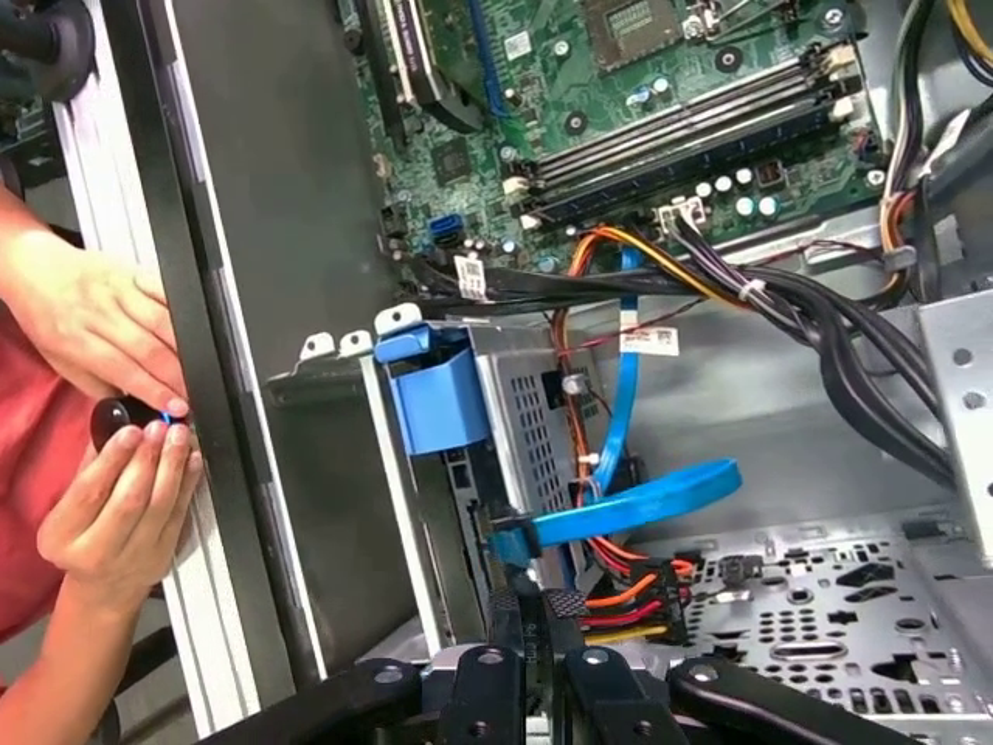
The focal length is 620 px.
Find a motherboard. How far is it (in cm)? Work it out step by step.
Location: (532, 123)
Endpoints: (371, 136), (877, 136)
Span in the image = 877 - 371 = 506 px
True span: about 25.8 cm
Depth = focal length * true span / span in the image = 620 * 25.8 / 506 = 31.6 cm
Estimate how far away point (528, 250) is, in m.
0.327
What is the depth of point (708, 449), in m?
0.316
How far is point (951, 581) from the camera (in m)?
0.213
